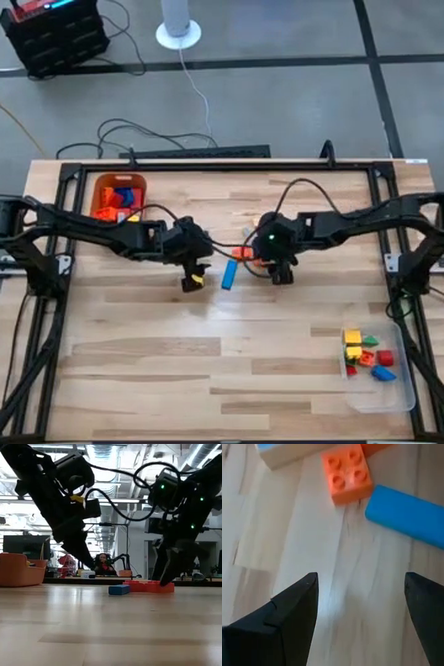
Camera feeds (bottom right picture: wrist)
What's the distance from the claw tips to the blue block @ column 423, row 528 (millimeters)? Format: JSON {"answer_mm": 69}
